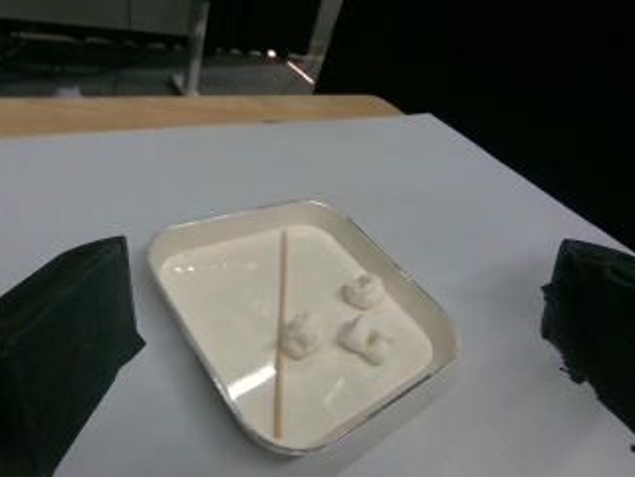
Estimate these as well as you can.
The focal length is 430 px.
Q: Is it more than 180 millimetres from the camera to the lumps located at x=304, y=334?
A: yep
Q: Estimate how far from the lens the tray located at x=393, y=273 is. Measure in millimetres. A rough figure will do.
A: 294
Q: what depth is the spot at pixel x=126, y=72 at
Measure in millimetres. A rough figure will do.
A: 1756
